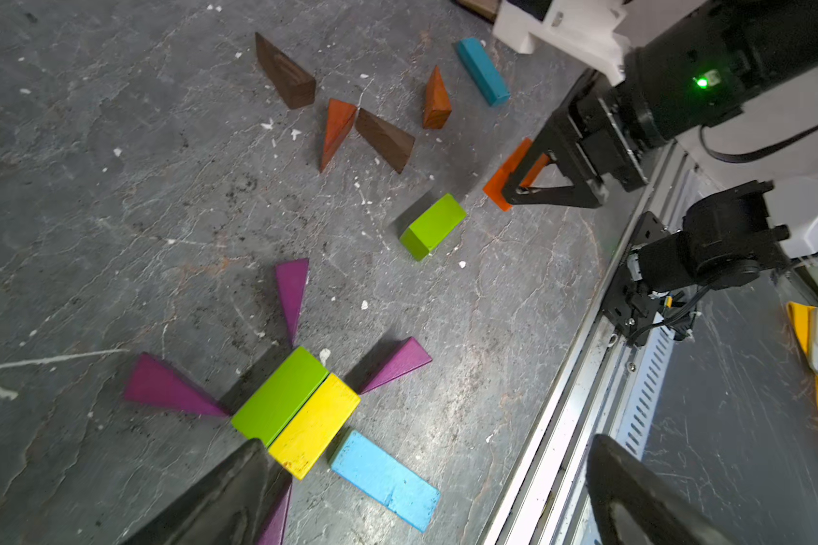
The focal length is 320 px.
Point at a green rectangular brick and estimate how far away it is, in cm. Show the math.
Position in the image: (281, 396)
Edge pixels: (263, 383), (298, 412)
Apparent size = √((298 − 263)² + (412 − 383)²) = 45 px
Actual size ≈ 2.9 cm
Depth = focal length × actual size / apparent size = 320 × 2.9 / 45 = 20.6 cm
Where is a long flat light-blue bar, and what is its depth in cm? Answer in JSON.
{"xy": [385, 478], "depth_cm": 24.1}
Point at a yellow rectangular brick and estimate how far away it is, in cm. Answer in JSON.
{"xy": [315, 425], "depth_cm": 22.1}
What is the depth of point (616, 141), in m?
0.195
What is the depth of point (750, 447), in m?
0.431
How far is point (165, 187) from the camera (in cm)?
25.3
